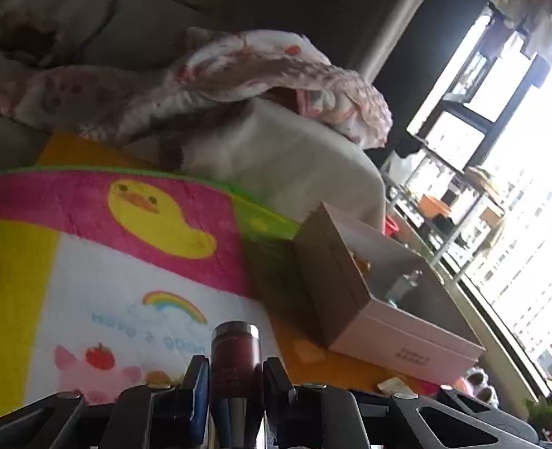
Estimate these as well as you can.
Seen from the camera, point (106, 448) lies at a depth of 0.065 m.
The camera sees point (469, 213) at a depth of 2.167 m.
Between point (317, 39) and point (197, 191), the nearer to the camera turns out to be point (197, 191).
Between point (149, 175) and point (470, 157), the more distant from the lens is point (470, 157).
